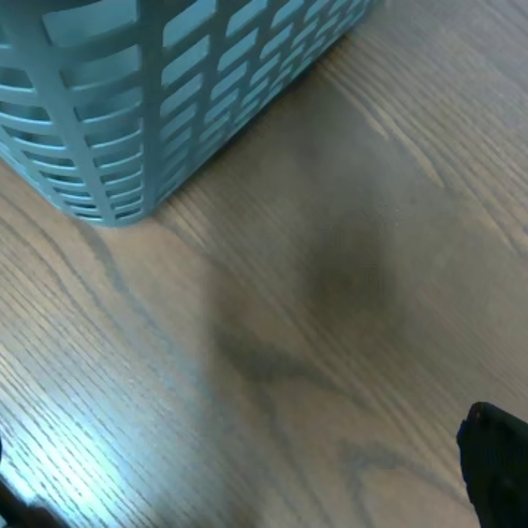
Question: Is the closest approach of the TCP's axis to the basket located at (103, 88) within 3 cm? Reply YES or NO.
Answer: NO

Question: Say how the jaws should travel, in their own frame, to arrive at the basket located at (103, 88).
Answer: 4.1 cm left; 5.5 cm up; 9.7 cm forward

